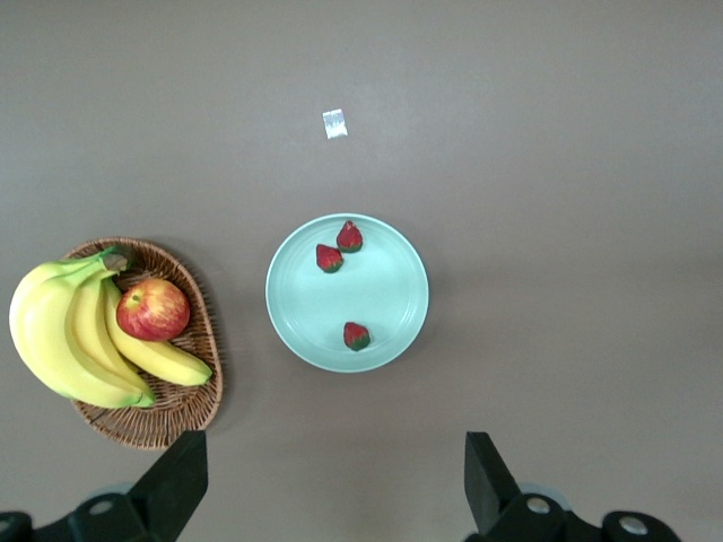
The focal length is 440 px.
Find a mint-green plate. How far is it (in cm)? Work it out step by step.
Pixel: (377, 290)
Edge pixels: (266, 293), (428, 293)
Span in pixels = 428 − 266 = 162 px
Actual span ≈ 19.8 cm
Depth = focal length × actual span / span in pixels = 440 × 19.8 / 162 = 53.8 cm
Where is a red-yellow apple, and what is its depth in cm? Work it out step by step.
Pixel: (154, 309)
Edge pixels: (153, 278), (153, 340)
Span in pixels = 340 − 278 = 62 px
Actual span ≈ 7.2 cm
Depth = focal length × actual span / span in pixels = 440 × 7.2 / 62 = 51.1 cm
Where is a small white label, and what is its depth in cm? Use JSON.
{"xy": [334, 124], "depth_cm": 51.7}
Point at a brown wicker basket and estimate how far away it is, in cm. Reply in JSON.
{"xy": [182, 407], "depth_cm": 58.0}
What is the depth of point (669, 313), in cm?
54.8
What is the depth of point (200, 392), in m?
0.573
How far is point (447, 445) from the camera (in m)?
0.591
